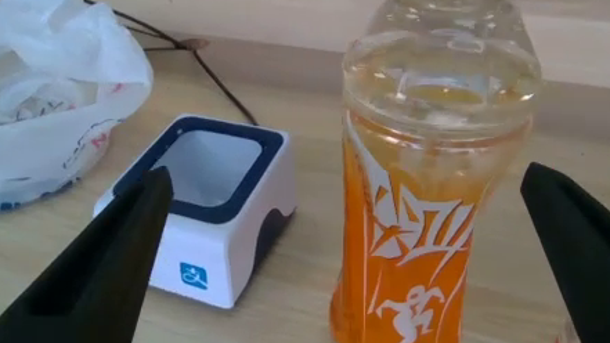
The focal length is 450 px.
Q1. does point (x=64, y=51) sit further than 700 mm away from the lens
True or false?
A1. False

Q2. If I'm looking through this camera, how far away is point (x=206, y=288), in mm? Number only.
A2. 256

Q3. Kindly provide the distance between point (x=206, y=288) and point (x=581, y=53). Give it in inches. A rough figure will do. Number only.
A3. 19

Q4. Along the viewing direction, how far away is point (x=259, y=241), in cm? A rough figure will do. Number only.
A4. 28

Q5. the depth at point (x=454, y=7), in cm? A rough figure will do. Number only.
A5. 12

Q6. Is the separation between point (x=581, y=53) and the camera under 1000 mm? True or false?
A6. True

